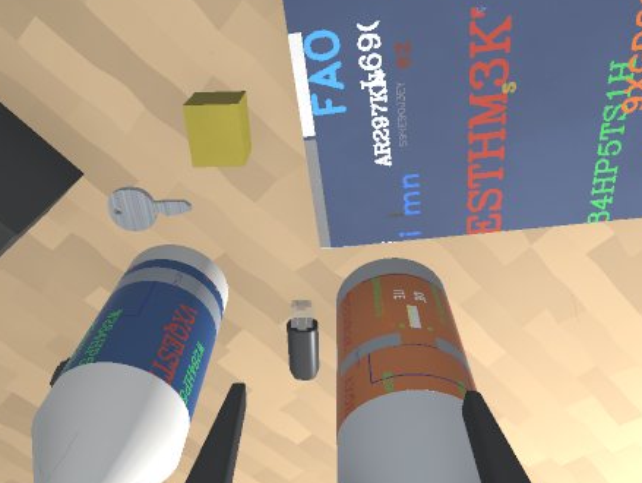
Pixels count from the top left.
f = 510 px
| distance from camera to the plug at [303, 341] | 294 mm |
| the block at [218, 129] to the bottle at [402, 397] dist | 135 mm |
| the key at [141, 208]–the spot at [584, 220] distance | 224 mm |
| the block at [218, 129] camera range | 221 mm |
| Distance (the spot at [184, 170], the spot at [457, 141]) | 134 mm |
| the bottle at [402, 397] camera range | 195 mm |
| viewer distance to the book at [487, 90] | 221 mm |
| viewer distance to the spot at [457, 141] | 233 mm |
